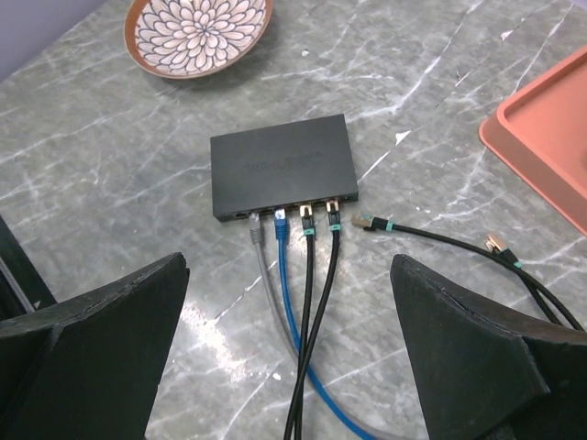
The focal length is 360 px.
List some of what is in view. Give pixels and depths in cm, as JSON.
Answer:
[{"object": "switch", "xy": [280, 165], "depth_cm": 40.1}, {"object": "tabletop", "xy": [138, 229], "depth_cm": 42.6}]

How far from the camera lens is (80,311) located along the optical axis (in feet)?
0.277

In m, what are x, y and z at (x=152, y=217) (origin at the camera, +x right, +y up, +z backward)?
(-0.176, 0.000, -0.429)

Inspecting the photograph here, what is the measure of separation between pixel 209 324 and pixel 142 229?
142mm

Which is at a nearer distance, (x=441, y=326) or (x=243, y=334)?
(x=441, y=326)

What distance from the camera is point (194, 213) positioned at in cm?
42.3

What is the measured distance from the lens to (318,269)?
383 mm

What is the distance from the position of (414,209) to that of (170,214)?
11.00 inches

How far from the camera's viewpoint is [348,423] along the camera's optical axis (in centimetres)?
32.2

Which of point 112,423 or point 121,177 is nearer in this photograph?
point 112,423

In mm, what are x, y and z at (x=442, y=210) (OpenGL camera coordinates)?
(152, 8, -386)

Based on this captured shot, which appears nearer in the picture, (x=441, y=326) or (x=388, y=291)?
(x=441, y=326)

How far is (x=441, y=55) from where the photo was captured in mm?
450

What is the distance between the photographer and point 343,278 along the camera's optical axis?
376 millimetres

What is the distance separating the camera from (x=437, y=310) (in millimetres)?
99

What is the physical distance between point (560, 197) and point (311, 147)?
0.851 feet

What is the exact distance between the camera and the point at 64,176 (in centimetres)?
46.6

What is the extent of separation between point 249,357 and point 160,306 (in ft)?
0.867
